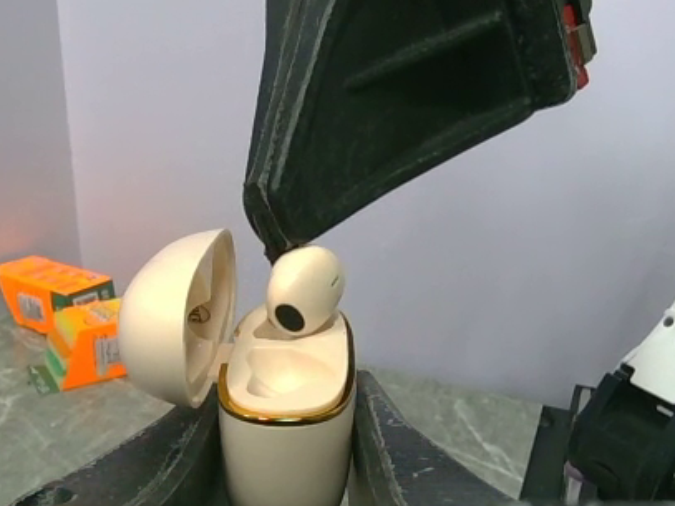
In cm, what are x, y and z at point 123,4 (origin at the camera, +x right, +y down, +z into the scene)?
(-26.6, -30.7, 82.2)

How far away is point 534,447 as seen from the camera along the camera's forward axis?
622mm

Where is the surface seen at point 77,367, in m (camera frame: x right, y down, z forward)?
(-0.279, 0.123, 0.679)

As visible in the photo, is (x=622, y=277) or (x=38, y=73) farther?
(x=38, y=73)

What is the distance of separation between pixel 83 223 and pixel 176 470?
3.066ft

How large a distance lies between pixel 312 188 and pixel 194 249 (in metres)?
0.026

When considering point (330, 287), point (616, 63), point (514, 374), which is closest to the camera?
point (330, 287)

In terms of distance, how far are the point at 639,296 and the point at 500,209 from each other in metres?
0.169

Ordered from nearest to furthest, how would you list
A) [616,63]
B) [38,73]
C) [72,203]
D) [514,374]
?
[616,63]
[514,374]
[38,73]
[72,203]

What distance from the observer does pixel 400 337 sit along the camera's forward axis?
79.5cm

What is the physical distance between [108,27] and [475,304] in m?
0.575

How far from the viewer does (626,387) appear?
0.415 metres

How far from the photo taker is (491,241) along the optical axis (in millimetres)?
722

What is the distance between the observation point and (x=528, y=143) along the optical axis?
0.681m

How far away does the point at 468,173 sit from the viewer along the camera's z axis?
0.713m

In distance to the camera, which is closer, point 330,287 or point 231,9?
point 330,287

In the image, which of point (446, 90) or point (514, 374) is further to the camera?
point (514, 374)

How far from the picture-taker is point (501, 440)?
2.058 feet

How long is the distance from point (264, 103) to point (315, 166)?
0.064 feet

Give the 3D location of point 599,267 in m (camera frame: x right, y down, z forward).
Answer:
(0.275, 0.017, 0.686)

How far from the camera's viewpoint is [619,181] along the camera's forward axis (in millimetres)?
658

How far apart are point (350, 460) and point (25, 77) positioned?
2.857ft

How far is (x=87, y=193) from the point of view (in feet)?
3.050
